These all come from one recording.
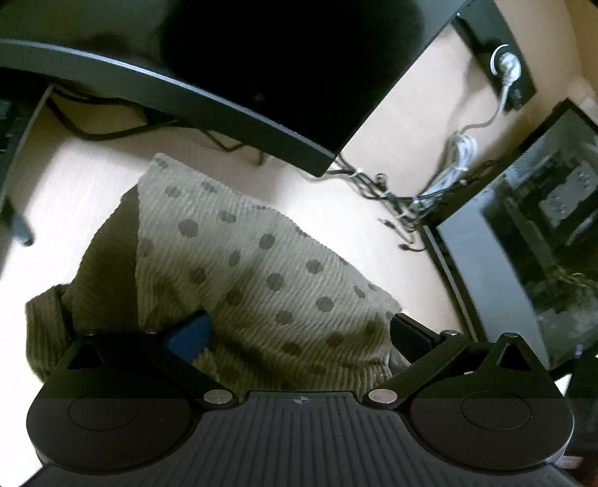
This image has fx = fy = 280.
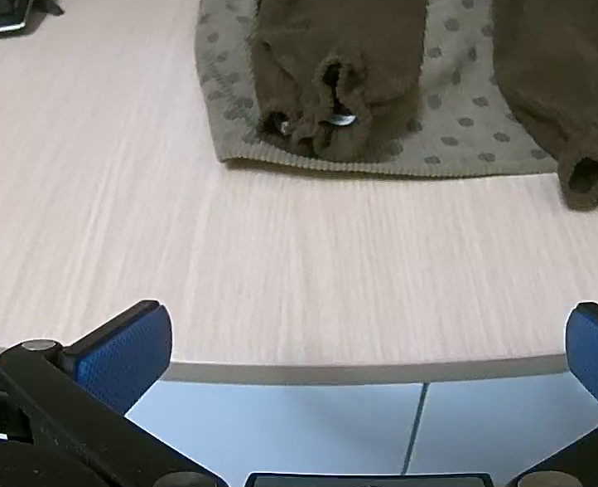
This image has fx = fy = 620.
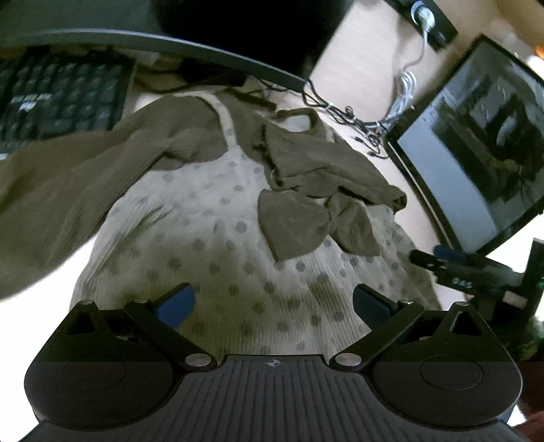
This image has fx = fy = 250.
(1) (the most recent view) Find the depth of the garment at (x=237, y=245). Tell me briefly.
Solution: 0.209 m or so.
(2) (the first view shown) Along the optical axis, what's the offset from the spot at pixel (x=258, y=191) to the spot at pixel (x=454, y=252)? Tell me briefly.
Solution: Roughly 0.162 m farther from the camera.
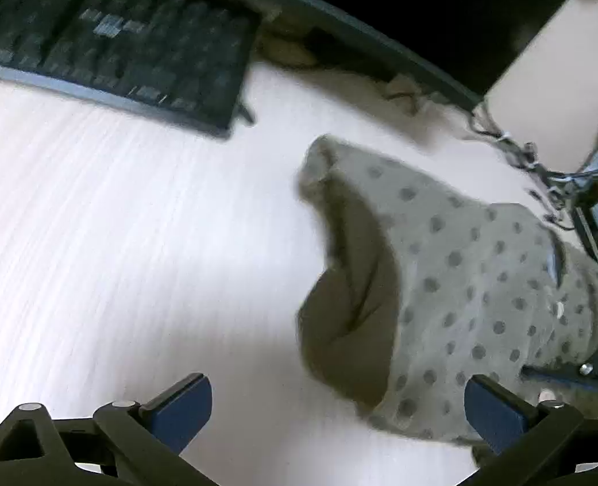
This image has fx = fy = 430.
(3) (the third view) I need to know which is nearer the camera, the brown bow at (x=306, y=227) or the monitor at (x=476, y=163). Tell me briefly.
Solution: The closer one is the brown bow.
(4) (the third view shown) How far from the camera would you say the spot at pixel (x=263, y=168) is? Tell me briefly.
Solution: Around 0.275 m.
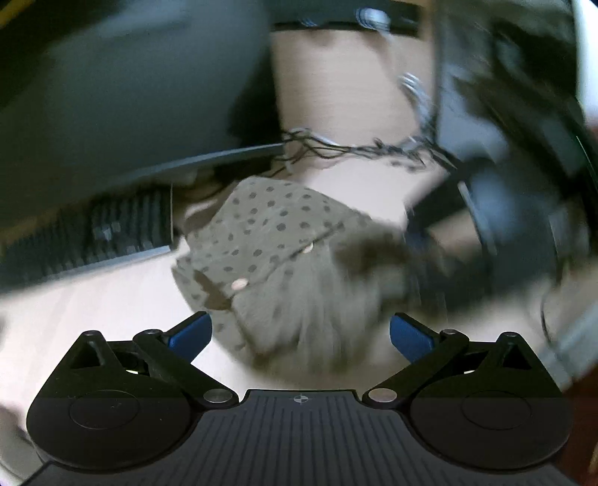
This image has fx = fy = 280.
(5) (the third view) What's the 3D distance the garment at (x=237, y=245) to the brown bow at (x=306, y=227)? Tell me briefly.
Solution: Approximately 0.069 m.
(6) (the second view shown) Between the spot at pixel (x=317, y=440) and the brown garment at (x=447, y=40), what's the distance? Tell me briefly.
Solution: Roughly 0.254 m.
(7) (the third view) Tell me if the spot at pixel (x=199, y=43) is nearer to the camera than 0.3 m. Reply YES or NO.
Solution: YES
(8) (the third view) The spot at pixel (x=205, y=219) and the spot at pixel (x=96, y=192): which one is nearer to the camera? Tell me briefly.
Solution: Should be the spot at pixel (x=96, y=192).
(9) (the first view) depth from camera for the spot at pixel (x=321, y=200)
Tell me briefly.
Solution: Maybe 0.339 m.
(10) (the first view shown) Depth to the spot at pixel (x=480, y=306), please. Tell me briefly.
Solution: Estimated at 0.372 m.
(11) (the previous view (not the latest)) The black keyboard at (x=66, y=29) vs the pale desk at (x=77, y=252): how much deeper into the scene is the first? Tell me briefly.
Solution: Roughly 0.042 m farther from the camera.
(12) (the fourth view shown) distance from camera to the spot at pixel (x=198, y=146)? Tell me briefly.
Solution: Looks like 0.299 m.
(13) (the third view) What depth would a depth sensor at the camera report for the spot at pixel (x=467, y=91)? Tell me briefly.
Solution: Around 0.369 m.
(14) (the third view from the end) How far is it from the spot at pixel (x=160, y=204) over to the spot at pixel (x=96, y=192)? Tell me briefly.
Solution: The distance is about 0.052 m.
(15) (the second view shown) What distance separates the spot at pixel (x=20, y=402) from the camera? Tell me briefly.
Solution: About 0.086 m.
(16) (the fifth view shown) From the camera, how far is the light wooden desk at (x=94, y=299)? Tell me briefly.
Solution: Depth: 0.304 m.
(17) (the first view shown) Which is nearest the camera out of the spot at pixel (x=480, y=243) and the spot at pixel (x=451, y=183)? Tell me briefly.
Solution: The spot at pixel (x=480, y=243).
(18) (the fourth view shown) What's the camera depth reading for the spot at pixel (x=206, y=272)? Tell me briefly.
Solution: Around 0.244 m.
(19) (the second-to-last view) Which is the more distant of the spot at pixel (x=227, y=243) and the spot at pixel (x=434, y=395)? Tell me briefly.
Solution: Farther: the spot at pixel (x=227, y=243)
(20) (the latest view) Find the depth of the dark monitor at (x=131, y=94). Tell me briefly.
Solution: It's 0.296 m away.
